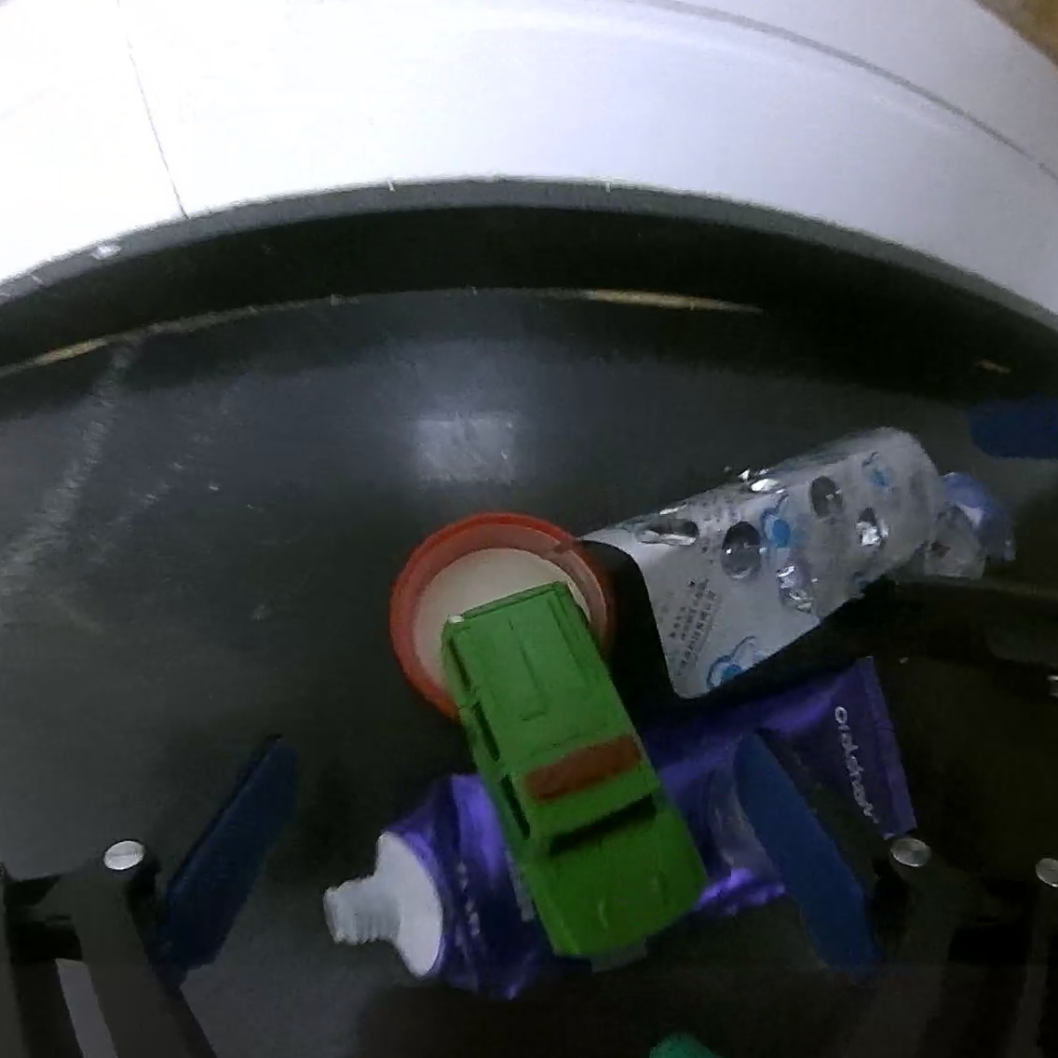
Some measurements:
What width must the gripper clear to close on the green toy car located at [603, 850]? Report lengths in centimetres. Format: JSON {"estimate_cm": 3.0}
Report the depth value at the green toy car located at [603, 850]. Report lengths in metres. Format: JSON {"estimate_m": 0.096}
